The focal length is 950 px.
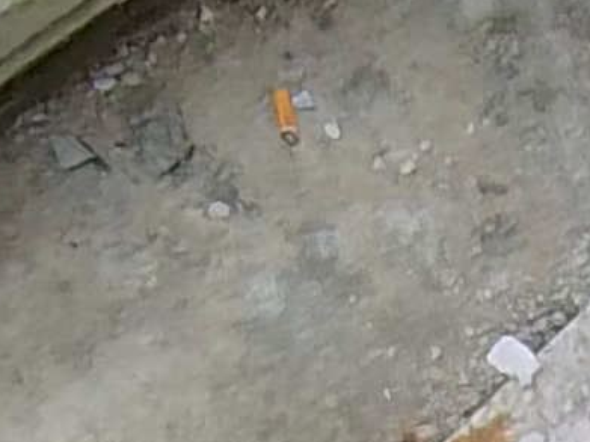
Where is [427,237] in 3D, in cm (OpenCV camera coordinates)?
(7.3, 0.9, 51.7)

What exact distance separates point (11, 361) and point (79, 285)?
52 millimetres

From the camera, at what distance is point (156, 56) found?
22.17 inches

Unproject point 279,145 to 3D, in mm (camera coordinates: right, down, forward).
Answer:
(-9, -43, 544)

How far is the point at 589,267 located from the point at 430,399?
11.2 cm

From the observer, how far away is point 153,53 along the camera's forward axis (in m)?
0.564

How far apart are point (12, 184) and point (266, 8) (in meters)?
0.182

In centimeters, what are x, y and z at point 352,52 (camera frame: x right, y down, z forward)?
(3.4, -10.1, 56.4)

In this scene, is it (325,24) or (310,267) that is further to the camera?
(325,24)

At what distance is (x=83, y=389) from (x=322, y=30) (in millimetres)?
250

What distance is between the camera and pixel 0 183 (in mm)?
538

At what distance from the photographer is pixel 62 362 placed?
1.654 ft

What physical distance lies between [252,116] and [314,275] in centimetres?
10.3

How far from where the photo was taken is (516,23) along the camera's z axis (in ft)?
1.851

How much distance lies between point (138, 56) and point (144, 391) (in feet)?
0.646

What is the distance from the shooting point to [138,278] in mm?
519

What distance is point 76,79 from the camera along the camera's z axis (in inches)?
21.91

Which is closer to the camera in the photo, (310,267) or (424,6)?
(310,267)

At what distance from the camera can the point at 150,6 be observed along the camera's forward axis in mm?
539

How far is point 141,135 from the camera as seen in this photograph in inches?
21.20

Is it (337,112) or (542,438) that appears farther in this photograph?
(337,112)
